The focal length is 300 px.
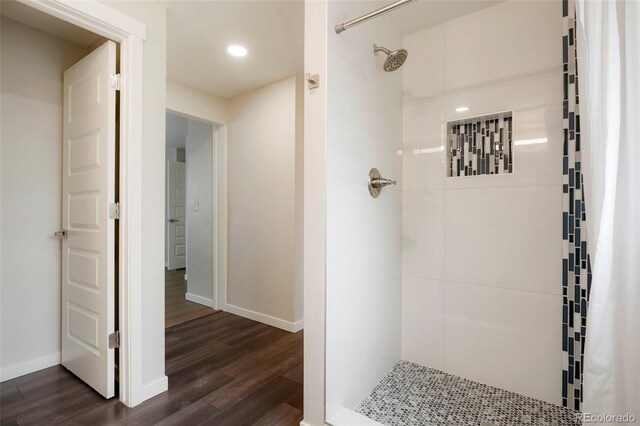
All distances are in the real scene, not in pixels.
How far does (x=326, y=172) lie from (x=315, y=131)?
203 mm

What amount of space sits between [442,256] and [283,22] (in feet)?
6.21

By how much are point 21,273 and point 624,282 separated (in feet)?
10.1

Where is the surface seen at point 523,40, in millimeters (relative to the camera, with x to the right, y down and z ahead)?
(1156, -980, 1726)

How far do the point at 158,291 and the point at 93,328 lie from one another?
45 centimetres

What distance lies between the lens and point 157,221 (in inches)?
70.9

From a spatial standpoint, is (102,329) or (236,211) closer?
(102,329)

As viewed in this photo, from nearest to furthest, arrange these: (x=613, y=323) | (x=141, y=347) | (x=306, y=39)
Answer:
(x=613, y=323), (x=306, y=39), (x=141, y=347)

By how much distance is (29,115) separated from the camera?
2057 millimetres

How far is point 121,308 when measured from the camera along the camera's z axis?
169 centimetres

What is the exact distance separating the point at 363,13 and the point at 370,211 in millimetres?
1112

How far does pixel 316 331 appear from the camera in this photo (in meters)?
1.41

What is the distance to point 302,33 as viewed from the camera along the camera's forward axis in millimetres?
2197

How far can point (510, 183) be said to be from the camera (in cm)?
176

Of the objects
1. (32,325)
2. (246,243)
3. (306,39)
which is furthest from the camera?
(246,243)

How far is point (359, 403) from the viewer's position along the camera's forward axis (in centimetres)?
165

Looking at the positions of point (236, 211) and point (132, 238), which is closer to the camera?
point (132, 238)

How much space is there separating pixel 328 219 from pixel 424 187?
3.12ft

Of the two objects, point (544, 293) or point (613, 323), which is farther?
point (544, 293)

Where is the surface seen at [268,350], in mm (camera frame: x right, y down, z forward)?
(-411, 1098, 2426)

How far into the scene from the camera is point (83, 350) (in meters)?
1.91

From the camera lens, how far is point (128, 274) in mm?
1674

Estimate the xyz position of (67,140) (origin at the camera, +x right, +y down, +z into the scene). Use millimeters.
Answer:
(-1732, -497, 2084)
